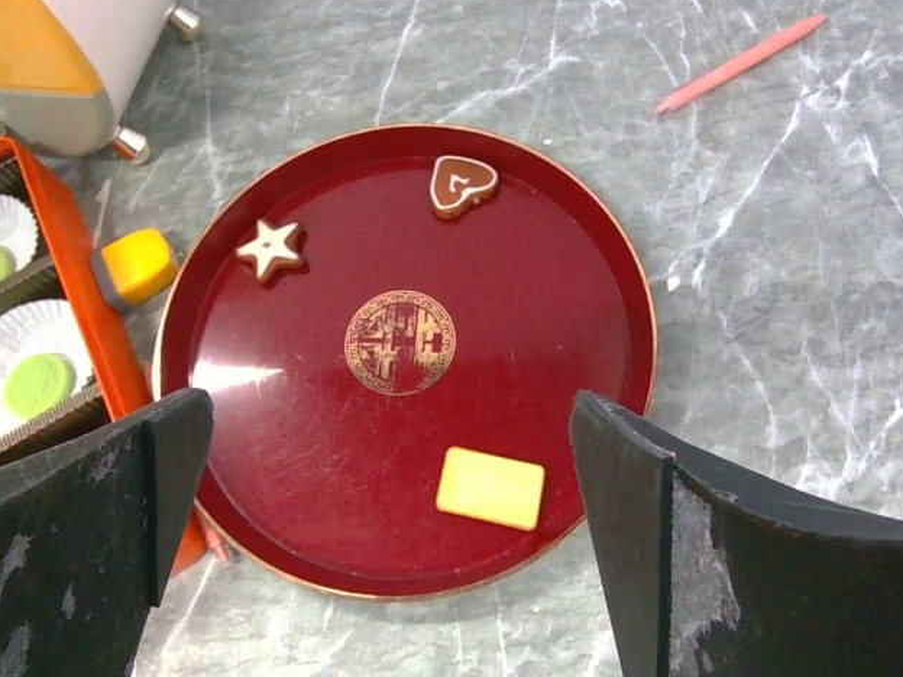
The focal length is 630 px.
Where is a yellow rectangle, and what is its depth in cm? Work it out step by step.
Position in the image: (489, 489)
Opposite edges: (442, 478), (539, 499)
Size in the image = sqrt((539 - 442)**2 + (499 - 478)**2) = 99 px
Physical size ~ 5.5 cm
Depth = focal length * physical size / size in the image = 630 * 5.5 / 99 = 35.0 cm
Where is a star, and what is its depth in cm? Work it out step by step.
Position in the image: (272, 253)
Opposite edges: (242, 261), (300, 233)
Size in the image = sqrt((300 - 242)**2 + (261 - 233)**2) = 64 px
Physical size ~ 4.3 cm
Depth = focal length * physical size / size in the image = 630 * 4.3 / 64 = 42.3 cm
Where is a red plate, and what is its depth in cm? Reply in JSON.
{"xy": [327, 452], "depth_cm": 37.7}
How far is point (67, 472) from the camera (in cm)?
9.0
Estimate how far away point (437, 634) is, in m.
0.335
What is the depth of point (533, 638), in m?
0.328
